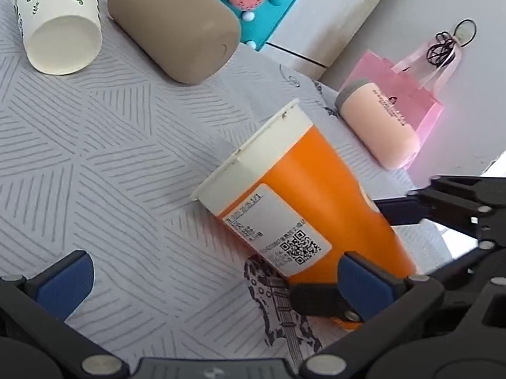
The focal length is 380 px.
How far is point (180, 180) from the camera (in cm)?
23.7
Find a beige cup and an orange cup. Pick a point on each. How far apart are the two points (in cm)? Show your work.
Beige cup: at (173, 21), depth ≈ 27.8 cm
Orange cup: at (288, 208), depth ≈ 18.3 cm
Offset across the image ≈ 14.7 cm
Depth offset = 27.8 − 18.3 = 9.5 cm
Distance = √(offset across the image² + depth offset²) = √(14.7² + 9.5²) = 17.5 cm
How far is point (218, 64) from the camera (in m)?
0.315
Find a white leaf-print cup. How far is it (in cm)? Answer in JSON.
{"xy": [56, 13], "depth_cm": 20.7}
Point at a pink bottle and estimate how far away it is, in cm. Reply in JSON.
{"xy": [378, 128], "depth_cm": 41.7}
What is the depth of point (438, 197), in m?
0.200
